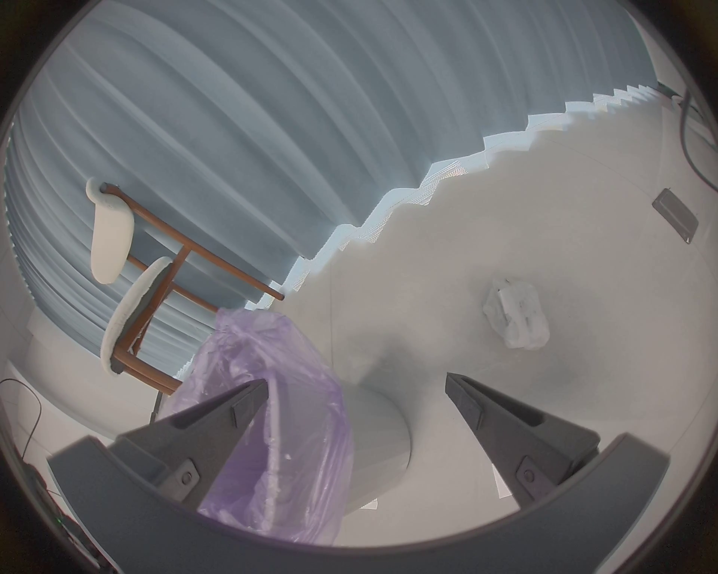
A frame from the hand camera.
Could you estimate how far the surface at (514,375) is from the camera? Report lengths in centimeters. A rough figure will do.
20 cm, roughly.
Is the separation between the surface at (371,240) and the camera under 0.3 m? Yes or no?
no
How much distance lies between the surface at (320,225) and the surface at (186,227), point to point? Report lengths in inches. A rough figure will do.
Straight line: 19 in.
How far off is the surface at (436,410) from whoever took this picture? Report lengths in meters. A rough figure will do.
0.24 m or so.
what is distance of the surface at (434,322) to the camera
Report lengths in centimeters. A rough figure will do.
Roughly 32 cm from the viewpoint.
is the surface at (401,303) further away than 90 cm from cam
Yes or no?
no
